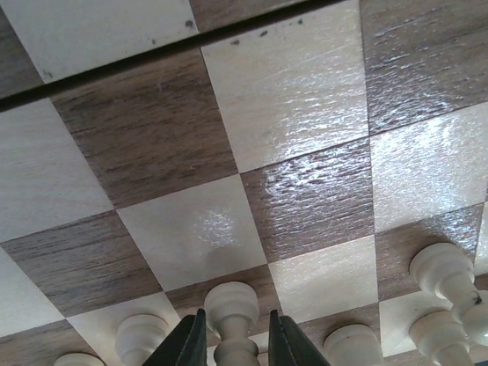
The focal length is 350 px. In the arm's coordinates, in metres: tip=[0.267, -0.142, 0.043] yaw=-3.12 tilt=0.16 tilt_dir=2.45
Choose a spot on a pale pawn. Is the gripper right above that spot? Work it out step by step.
Pale pawn: at (441, 268)
Where the gripper would land: (239, 332)
Error right in the picture ≈ 0.056 m
Error up in the picture ≈ 0.016 m
Picture right, in the arm's axes = (cos(yaw), sin(yaw)) = (cos(-3.12), sin(-3.12)) = (-1.000, -0.022)
Picture up, in the arm's axes = (-sin(yaw), cos(yaw)) = (0.022, -1.000)
Move = error right * picture right + error up * picture up = 0.056 * (-1.000, -0.022) + 0.016 * (0.022, -1.000) = (-0.056, -0.017) m
Goal = tip + move = (0.267, -0.142) + (-0.056, -0.017) = (0.211, -0.159) m
Length of the move = sqrt((-0.056)^2 + (-0.017)^2) = 0.059 m
Lined up (within 0.02 m)? 0.059 >= 0.02, so no
